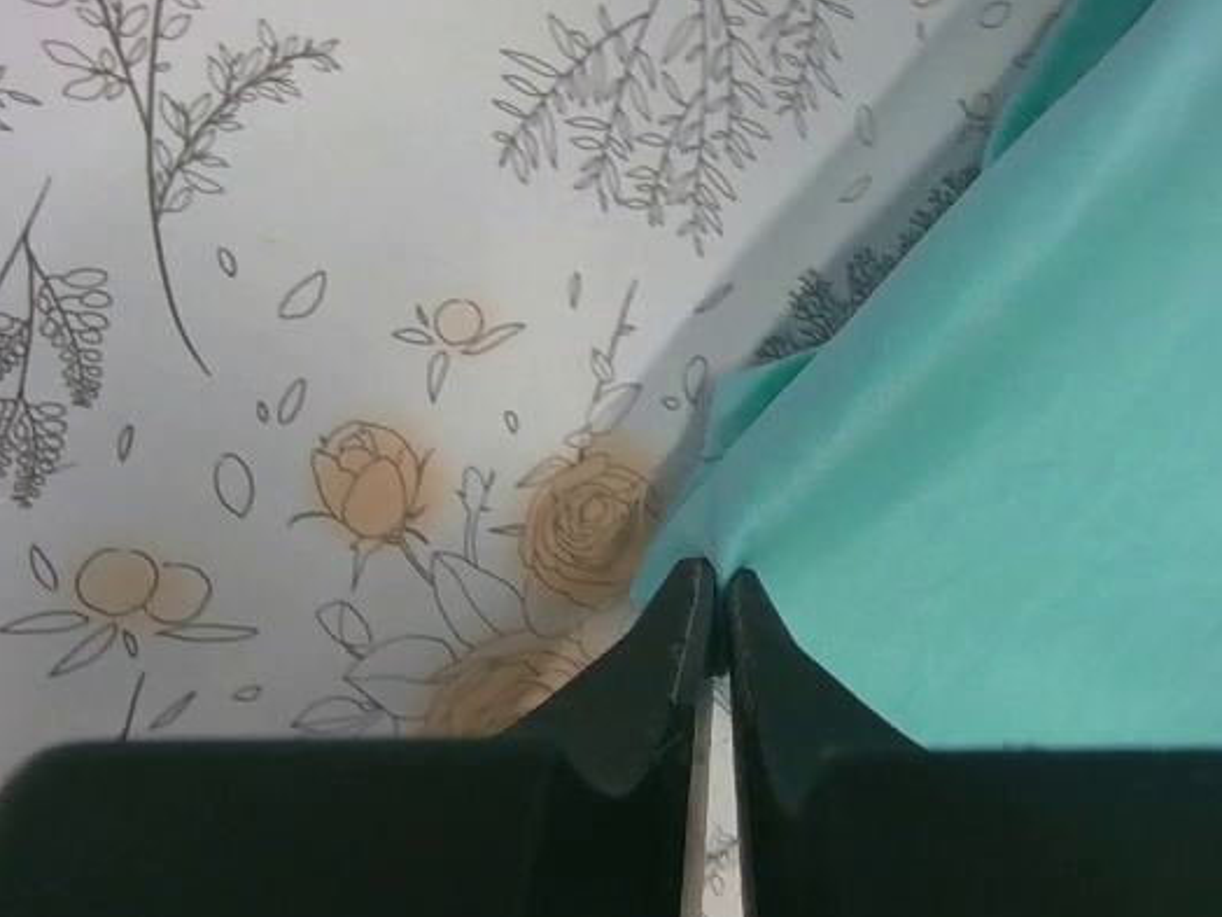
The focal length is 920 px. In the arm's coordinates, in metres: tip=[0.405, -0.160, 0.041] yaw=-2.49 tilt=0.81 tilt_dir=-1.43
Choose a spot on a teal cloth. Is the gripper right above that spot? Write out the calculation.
Teal cloth: at (1132, 472)
Going straight down, the gripper lands at: (658, 550)
Offset right in the picture ≈ 0.120 m
Offset up in the picture ≈ 0.007 m
Picture right, in the arm's axes = (cos(yaw), sin(yaw)) = (cos(-2.49), sin(-2.49)) = (-0.795, -0.606)
Picture up, in the arm's axes = (-sin(yaw), cos(yaw)) = (0.606, -0.795)
Move = offset right · picture right + offset up · picture up = 0.120 · (-0.795, -0.606) + 0.007 · (0.606, -0.795) = (-0.091, -0.078) m
Target = tip + move = (0.405, -0.160) + (-0.091, -0.078) = (0.314, -0.238) m
Length of the move = √((-0.091)² + (-0.078)²) = 0.120 m
Lined up (within 0.02 m)? 0.120 ≥ 0.02, so no
